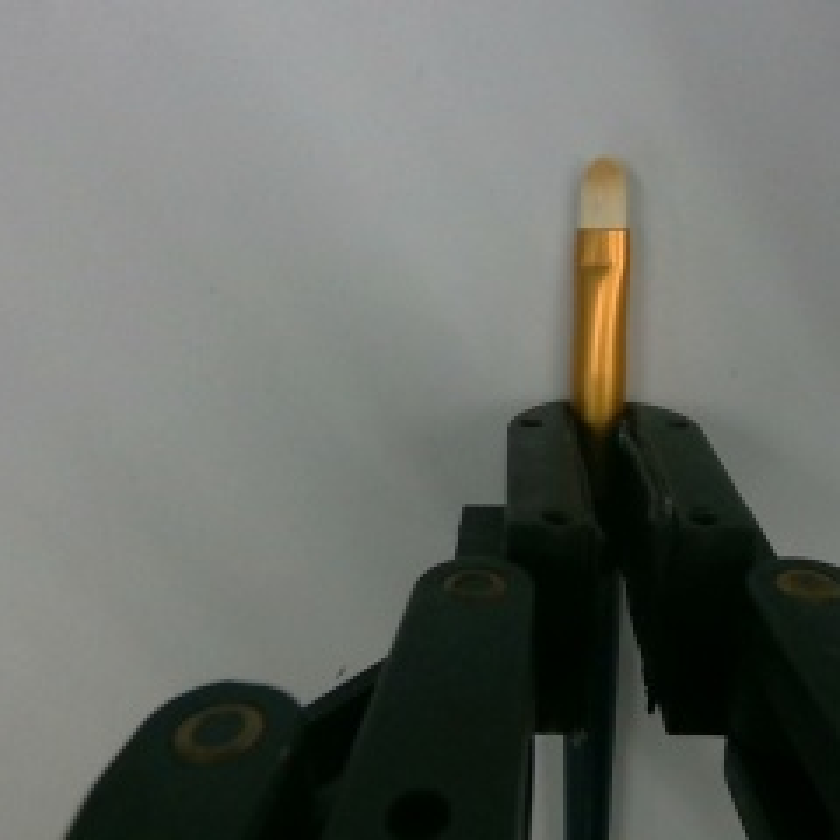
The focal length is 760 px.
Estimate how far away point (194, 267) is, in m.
0.103
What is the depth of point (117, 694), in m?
0.119
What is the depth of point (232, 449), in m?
0.108
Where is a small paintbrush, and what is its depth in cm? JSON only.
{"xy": [596, 316], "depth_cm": 10.0}
